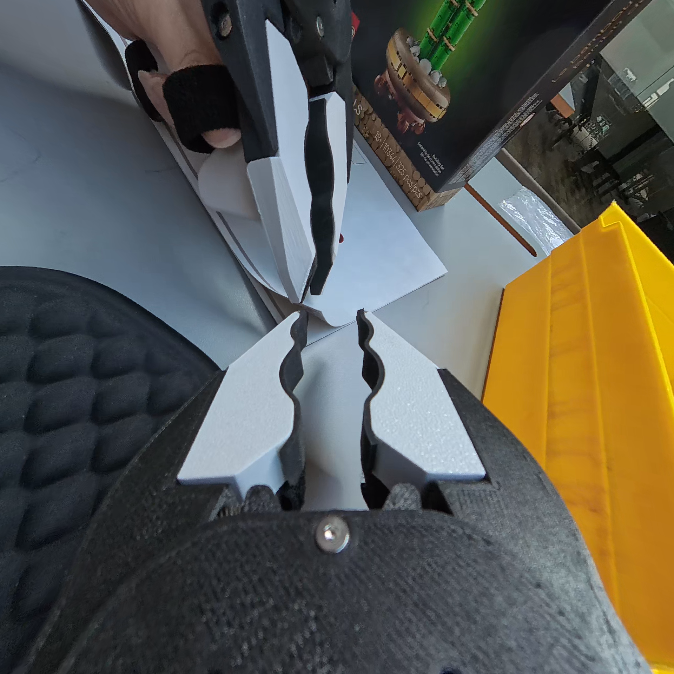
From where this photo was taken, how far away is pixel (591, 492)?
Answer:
11.7 cm
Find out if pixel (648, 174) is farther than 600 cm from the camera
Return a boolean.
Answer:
False
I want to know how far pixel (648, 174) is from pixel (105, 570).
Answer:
483.6 cm
